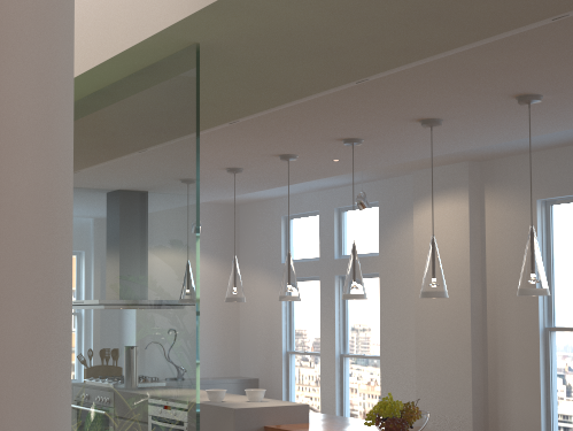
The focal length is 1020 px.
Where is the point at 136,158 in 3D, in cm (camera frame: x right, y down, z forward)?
(-51, -19, 340)

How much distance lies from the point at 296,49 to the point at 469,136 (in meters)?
3.28

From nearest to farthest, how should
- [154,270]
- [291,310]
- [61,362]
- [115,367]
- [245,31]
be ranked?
[61,362]
[245,31]
[154,270]
[115,367]
[291,310]

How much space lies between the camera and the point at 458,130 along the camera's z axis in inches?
239

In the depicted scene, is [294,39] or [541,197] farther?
[541,197]

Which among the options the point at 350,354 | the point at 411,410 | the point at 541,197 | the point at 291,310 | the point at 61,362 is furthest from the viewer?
the point at 291,310

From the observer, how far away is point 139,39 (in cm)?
307

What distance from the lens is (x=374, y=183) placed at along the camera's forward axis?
9.76 metres

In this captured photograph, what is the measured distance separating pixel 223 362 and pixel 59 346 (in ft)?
31.8

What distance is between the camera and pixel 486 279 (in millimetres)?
8460

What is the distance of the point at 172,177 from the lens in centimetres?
317

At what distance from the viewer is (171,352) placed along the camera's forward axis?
3122 millimetres

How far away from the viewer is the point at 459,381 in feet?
27.8

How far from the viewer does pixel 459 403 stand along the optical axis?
8.46m

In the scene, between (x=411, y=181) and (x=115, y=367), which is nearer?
(x=115, y=367)

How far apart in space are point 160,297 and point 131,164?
0.50 metres

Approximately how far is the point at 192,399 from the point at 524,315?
5.54 metres

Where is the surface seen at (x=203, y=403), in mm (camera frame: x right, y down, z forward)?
(-573, 1305, 6993)

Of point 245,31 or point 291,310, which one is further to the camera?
point 291,310

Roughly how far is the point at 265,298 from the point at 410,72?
22.6 ft

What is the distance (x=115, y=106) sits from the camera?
357 cm

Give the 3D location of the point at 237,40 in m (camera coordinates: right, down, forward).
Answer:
(-0.15, -0.52, 3.07)

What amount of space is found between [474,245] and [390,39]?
18.4 ft
